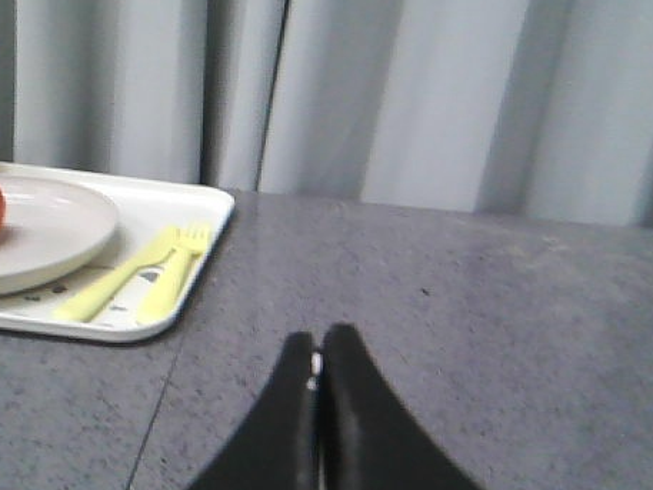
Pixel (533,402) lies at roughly 43.7 cm from the camera.
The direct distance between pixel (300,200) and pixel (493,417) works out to 34.7 cm.
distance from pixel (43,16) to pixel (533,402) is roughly 54.8 cm
